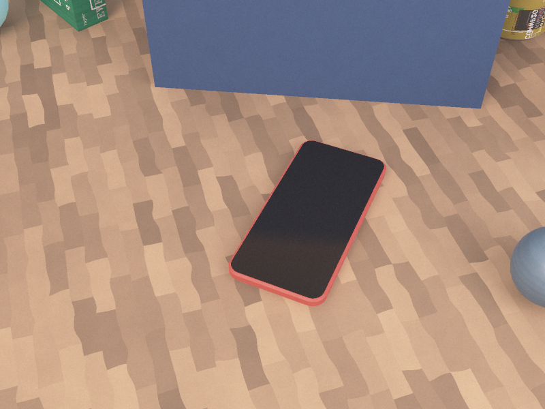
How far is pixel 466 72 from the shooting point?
62.7cm

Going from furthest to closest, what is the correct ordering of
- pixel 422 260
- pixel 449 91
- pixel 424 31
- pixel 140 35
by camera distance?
1. pixel 140 35
2. pixel 449 91
3. pixel 424 31
4. pixel 422 260

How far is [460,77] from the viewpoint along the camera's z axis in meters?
0.632

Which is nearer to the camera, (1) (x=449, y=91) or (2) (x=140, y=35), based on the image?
(1) (x=449, y=91)

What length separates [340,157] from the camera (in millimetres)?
599

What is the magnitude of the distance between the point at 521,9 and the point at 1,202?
1.662 ft

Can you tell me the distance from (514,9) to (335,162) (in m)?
0.259

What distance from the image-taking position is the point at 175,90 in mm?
672

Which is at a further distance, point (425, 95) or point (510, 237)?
point (425, 95)

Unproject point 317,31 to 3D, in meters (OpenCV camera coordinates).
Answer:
(0.038, -0.147, 0.613)

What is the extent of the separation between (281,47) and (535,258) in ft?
0.928

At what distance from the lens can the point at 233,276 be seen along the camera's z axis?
1.709 feet

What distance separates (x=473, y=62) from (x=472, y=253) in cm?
17.9

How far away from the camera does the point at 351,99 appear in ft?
2.173

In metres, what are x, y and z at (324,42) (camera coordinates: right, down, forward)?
(0.045, -0.139, 0.620)

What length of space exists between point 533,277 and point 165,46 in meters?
0.366

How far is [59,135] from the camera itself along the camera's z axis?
2.064 ft

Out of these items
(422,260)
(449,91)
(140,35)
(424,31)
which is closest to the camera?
(422,260)

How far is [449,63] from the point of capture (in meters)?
0.622

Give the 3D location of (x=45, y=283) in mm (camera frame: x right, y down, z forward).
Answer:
(-164, 57, 521)

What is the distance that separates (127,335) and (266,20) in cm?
28.7

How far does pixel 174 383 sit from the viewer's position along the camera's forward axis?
1.531 feet

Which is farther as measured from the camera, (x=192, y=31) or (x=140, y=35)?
(x=140, y=35)
